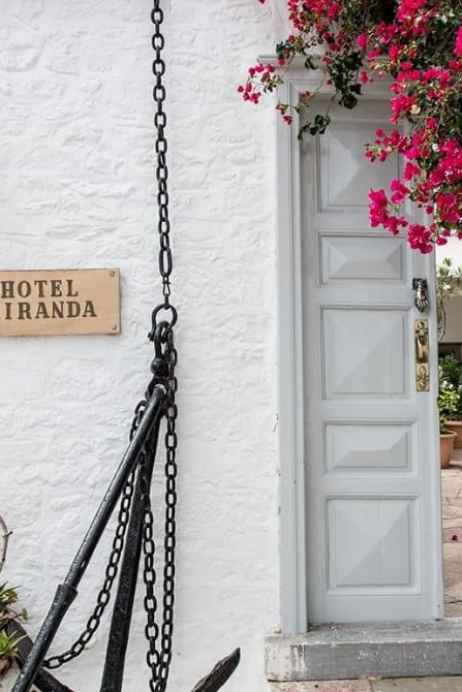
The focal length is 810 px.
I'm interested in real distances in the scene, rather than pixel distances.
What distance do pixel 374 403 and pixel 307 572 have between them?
85cm

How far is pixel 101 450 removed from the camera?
376 centimetres

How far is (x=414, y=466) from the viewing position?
12.7 feet

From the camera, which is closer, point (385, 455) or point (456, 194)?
point (456, 194)

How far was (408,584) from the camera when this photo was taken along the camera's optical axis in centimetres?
387

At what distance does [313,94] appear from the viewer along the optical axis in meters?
3.69

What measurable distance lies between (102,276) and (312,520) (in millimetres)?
1504

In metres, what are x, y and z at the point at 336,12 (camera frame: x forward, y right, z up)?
(3.33, 0.45, 1.41)

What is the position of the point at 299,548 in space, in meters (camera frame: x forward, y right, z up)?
(3.72, 0.31, -0.92)

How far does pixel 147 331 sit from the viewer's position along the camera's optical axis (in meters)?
3.77

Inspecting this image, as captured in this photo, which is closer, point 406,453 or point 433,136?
point 433,136

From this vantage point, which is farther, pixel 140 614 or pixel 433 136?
pixel 140 614

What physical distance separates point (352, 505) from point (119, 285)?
1.51 metres

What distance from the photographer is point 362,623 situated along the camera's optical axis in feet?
12.6

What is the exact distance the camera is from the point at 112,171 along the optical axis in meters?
3.76

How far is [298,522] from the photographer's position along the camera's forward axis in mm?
3720

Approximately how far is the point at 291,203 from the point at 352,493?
140 centimetres

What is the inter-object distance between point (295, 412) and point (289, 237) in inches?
32.0

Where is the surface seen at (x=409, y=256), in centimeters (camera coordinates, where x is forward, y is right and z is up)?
(389, 87, 44)

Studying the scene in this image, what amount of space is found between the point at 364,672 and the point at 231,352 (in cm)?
152

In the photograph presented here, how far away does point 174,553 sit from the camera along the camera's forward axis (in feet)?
12.3
